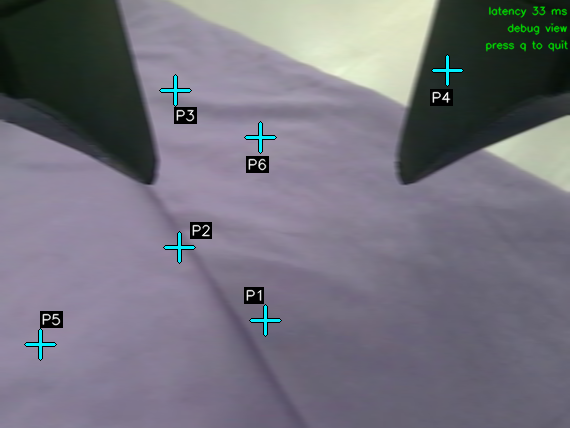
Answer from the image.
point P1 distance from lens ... 166 mm.
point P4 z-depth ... 110 mm.
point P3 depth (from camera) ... 294 mm.
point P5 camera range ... 193 mm.
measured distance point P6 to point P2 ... 78 mm.
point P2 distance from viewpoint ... 204 mm.
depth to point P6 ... 234 mm.
